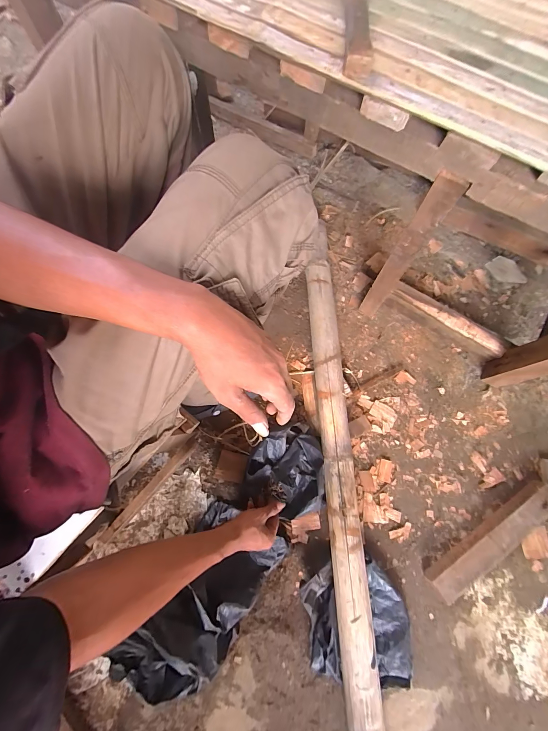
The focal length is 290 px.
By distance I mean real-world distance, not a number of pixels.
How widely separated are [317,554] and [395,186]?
3.191 feet

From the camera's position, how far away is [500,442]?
2.144 feet

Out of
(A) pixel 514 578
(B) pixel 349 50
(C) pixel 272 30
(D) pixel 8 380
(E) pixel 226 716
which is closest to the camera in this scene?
(D) pixel 8 380

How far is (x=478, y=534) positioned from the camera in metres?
0.60

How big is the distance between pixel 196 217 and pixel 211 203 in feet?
0.07

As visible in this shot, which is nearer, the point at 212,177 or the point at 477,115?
the point at 212,177

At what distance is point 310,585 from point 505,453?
50.6 centimetres

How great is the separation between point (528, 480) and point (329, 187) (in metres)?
0.90

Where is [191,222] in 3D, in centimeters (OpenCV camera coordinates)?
(-7.8, -13.5, 27.5)

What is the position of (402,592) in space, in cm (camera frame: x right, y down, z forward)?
(25.5, 44.9, 57.8)

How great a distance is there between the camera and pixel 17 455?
0.24 meters

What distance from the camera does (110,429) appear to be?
290mm

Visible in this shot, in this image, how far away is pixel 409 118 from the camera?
1.069 ft

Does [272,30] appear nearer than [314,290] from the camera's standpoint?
Yes

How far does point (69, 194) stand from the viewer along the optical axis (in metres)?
0.32

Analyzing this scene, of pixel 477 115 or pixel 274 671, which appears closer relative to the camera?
pixel 477 115

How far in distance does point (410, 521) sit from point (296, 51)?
0.79 metres

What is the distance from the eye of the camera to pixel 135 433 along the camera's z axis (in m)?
0.32

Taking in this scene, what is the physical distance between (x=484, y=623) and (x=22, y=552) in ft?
2.56

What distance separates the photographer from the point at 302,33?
341 mm

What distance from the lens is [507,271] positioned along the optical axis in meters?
0.77

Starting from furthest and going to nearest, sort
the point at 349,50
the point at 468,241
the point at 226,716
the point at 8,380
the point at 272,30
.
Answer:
the point at 468,241
the point at 226,716
the point at 272,30
the point at 349,50
the point at 8,380

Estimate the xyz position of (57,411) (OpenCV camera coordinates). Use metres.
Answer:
(-0.194, 0.041, 0.261)
